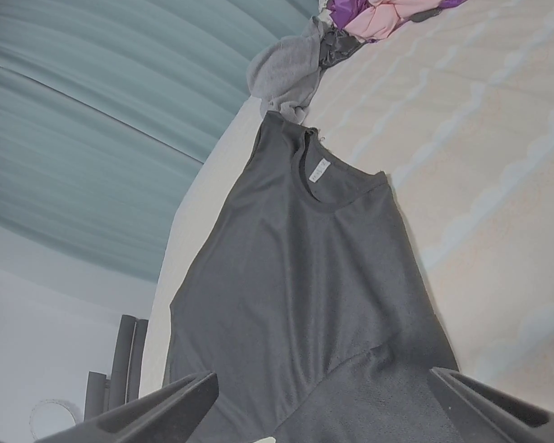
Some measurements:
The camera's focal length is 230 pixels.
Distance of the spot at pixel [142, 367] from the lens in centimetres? 84.8 cm
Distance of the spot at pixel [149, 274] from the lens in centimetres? 252.2 cm
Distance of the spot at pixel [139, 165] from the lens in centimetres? 171.6 cm
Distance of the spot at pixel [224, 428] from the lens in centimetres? 22.7 cm
